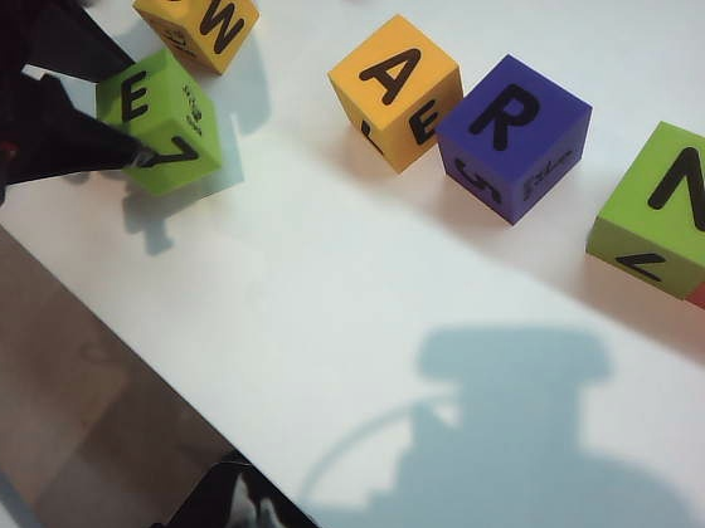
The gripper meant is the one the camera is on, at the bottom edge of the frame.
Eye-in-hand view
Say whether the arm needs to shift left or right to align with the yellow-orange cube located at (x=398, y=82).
Right
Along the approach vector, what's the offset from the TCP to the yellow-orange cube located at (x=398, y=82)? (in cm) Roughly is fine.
25 cm
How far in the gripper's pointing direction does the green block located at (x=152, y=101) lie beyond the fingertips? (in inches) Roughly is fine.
10 in
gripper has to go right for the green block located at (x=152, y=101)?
No
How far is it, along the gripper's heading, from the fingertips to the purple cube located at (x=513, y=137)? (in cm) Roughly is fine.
21 cm
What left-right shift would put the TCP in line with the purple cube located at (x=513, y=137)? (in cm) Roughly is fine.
10 cm to the right
